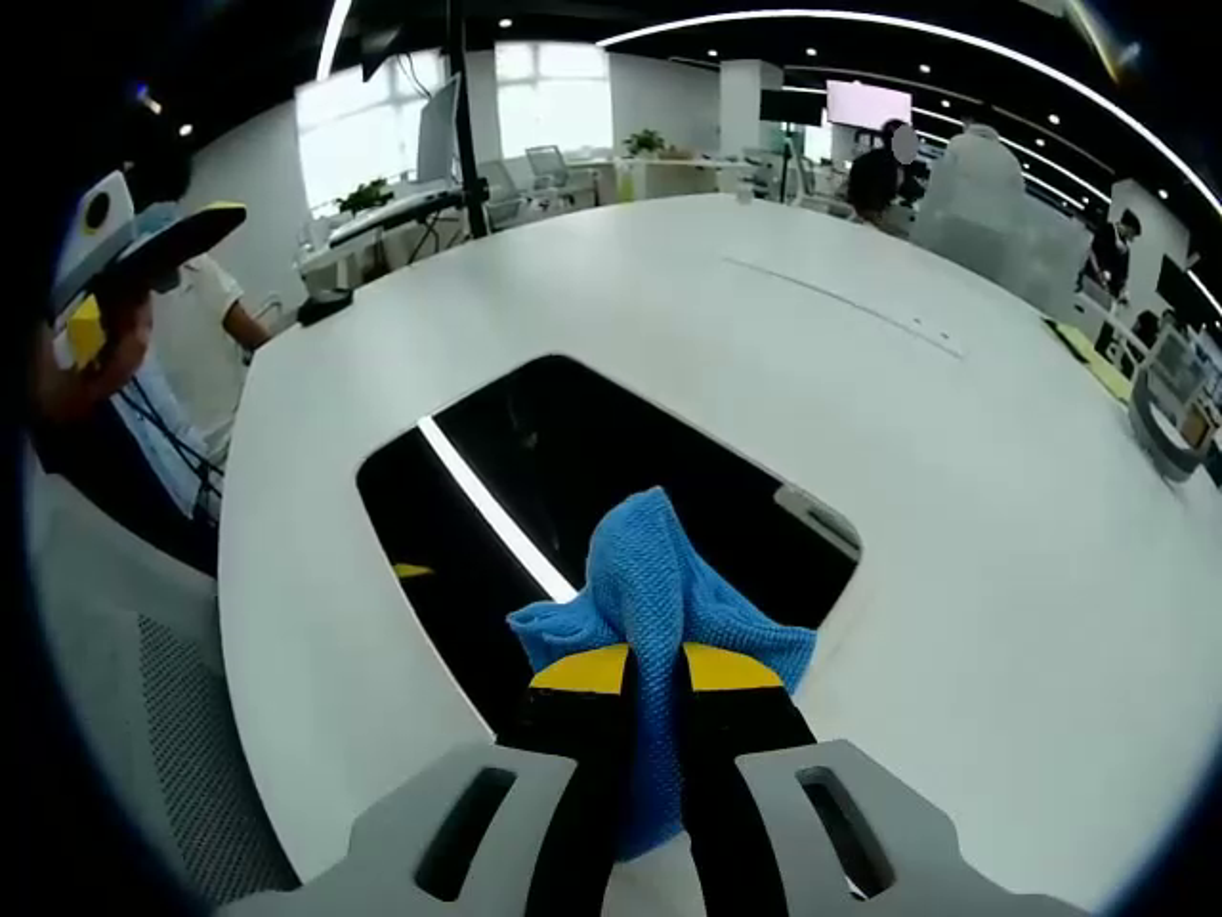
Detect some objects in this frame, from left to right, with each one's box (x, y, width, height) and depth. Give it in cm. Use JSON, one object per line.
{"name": "green potted plant", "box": [336, 178, 57, 38], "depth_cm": 175.5}
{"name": "black glass panel", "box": [357, 357, 498, 373], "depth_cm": 20.6}
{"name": "office chair", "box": [477, 160, 50, 71], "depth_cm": 227.5}
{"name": "office chair", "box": [525, 145, 71, 61], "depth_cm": 308.8}
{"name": "green potted plant", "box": [624, 128, 42, 29], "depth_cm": 306.0}
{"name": "office chair", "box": [743, 147, 38, 54], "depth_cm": 320.6}

